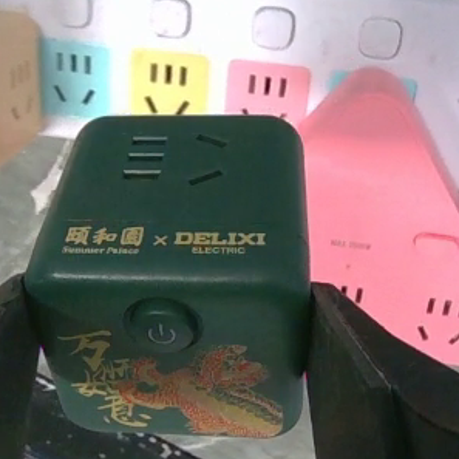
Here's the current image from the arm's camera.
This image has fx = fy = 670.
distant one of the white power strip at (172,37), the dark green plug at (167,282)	The white power strip.
